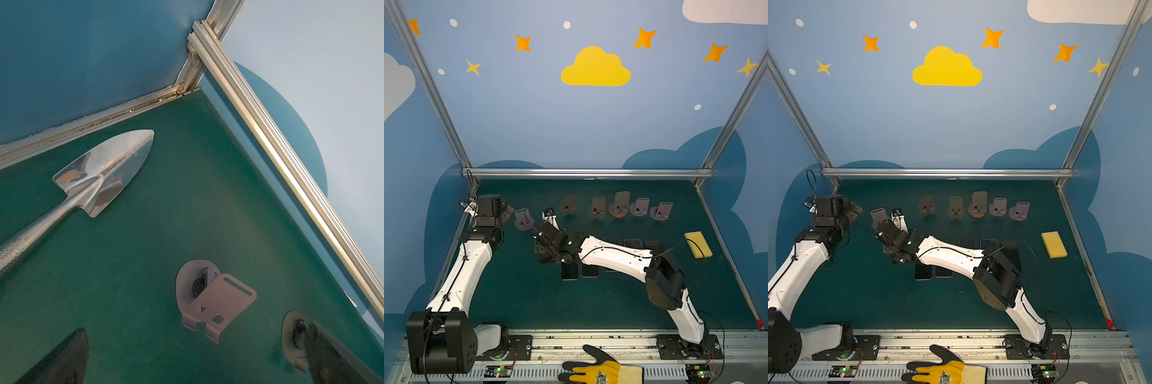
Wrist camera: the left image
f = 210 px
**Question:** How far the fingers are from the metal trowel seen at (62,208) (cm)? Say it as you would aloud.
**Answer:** Twenty-three centimetres.

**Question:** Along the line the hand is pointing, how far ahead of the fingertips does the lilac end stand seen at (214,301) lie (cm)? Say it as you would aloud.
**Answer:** Twelve centimetres.

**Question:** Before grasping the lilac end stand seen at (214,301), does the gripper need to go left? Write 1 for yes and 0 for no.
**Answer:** 0

